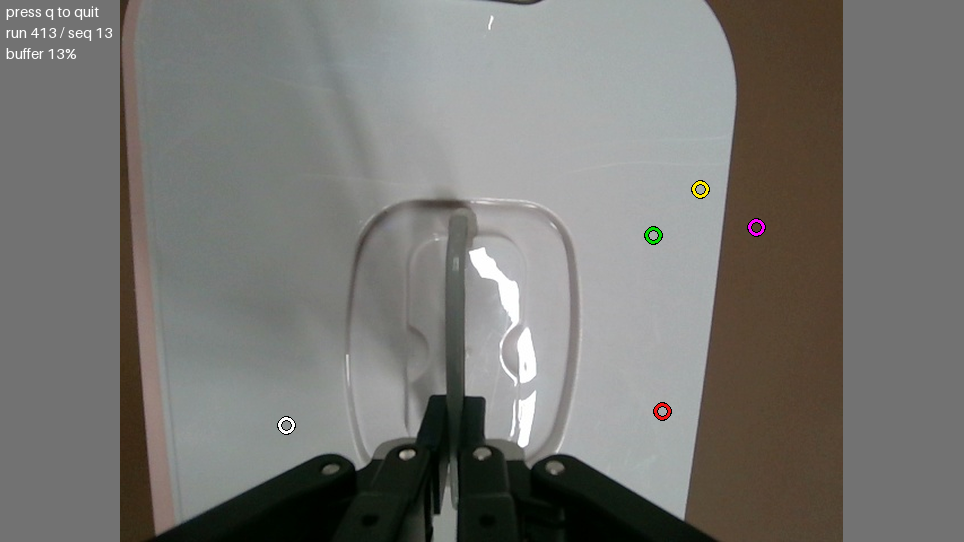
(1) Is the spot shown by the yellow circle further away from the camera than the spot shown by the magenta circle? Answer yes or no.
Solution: No.
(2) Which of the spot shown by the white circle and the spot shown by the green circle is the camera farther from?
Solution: The spot shown by the green circle.
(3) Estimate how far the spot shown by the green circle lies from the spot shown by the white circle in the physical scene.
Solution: About 21.6 centimeters.
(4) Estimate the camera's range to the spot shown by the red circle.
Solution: About 27.5 centimeters.
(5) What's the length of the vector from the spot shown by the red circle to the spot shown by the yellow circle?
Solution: About 14.1 centimeters.
